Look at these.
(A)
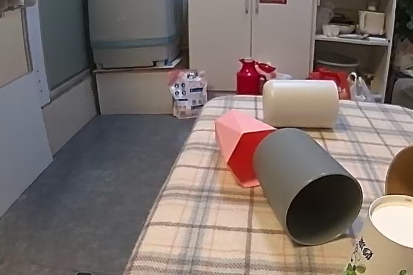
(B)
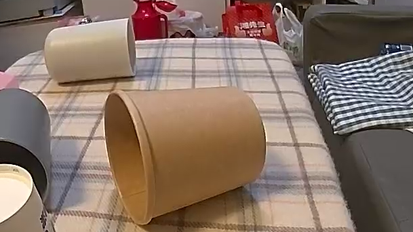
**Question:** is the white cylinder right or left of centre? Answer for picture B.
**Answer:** Left.

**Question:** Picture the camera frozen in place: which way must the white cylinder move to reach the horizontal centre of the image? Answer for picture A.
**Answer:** Left.

